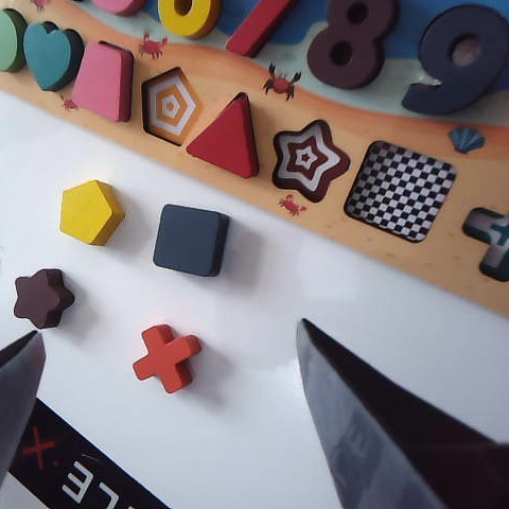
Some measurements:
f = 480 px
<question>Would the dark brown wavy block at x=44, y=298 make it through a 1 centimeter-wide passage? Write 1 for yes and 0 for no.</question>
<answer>0</answer>
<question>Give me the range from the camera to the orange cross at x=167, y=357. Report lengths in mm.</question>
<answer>245 millimeters</answer>
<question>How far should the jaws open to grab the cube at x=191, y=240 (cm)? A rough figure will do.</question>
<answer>3 centimeters</answer>
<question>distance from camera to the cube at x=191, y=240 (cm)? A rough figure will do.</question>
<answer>24 centimeters</answer>
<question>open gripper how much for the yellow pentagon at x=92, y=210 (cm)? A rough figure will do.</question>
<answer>4 centimeters</answer>
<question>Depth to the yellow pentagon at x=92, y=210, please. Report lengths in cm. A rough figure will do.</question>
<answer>26 centimeters</answer>
